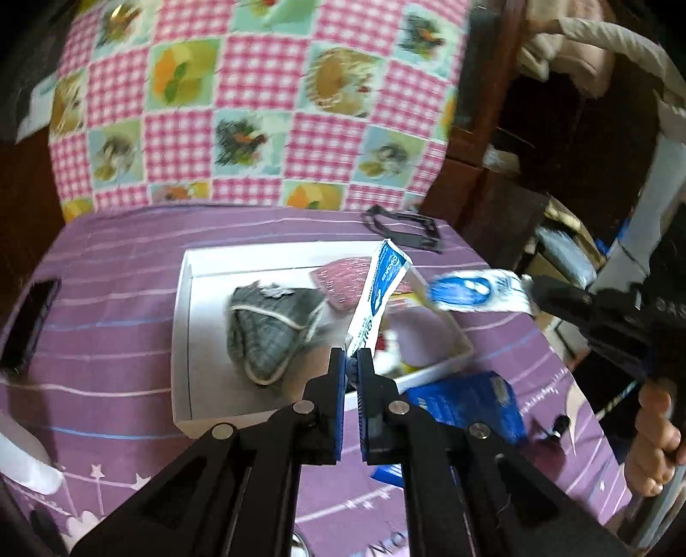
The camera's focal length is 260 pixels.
Please tell me the depth of the white tray @ (182, 343) as seen from the camera. Roughly is fine.
=> I'd estimate 8 in.
quick check: pixel (153, 154) or pixel (188, 368) closer to cam?
=> pixel (188, 368)
What depth would a depth sensor at the camera report for the blue flat pack @ (467, 407)? Roughly is fine.
=> Roughly 8 in.
Let me know the depth of the grey pouch @ (270, 330). Roughly is fine.
=> Close to 8 in.
Is pixel (401, 442) more distant from the camera than 4.6 in? Yes or no?
=> no
what depth is pixel (390, 107) at
Roughly is fine.
=> It's about 14 in away.
